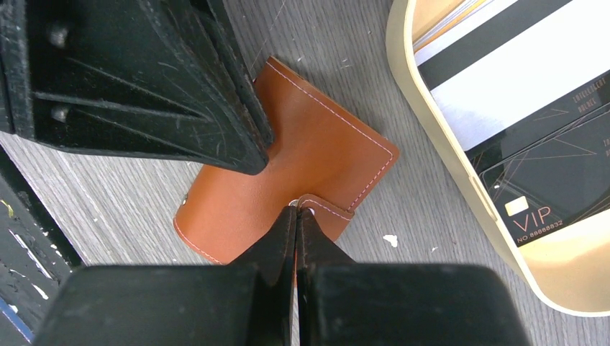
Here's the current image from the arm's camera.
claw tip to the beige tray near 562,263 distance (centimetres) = 15.8
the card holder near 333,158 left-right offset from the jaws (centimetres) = right 1.8
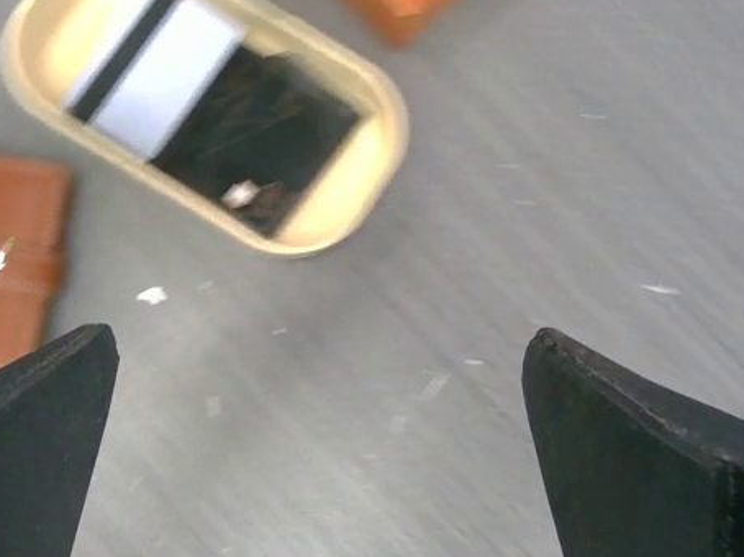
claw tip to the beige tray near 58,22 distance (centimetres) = 28.0
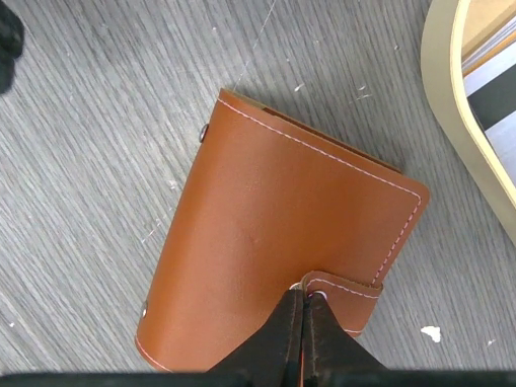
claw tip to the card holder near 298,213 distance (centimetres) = 3.0
